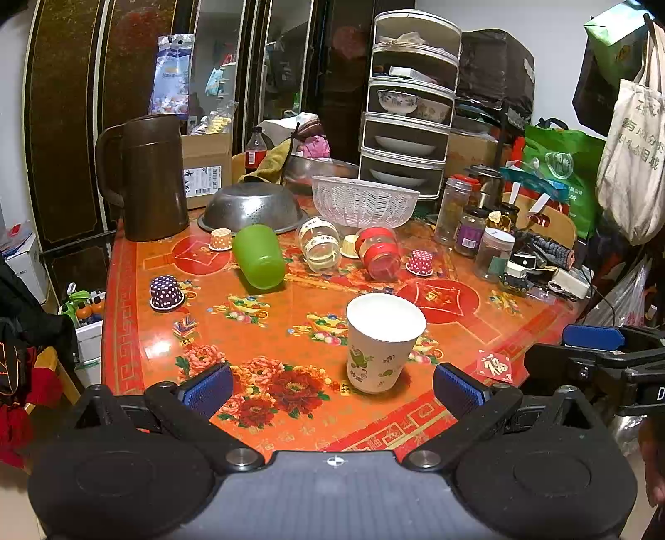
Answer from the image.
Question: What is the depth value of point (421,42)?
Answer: 527 mm

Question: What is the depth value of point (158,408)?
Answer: 78 mm

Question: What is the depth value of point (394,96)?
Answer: 622 mm

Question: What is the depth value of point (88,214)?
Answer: 916 mm

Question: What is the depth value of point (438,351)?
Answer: 365 mm

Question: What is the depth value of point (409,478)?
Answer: 53 mm

